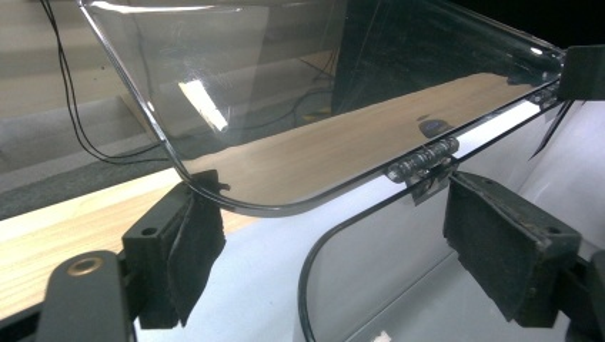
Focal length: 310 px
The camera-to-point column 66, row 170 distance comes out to 1.17m.
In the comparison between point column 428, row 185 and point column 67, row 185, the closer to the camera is point column 428, row 185.
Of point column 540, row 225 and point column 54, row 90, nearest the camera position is point column 540, row 225.
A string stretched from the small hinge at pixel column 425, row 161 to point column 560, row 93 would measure 0.11m.
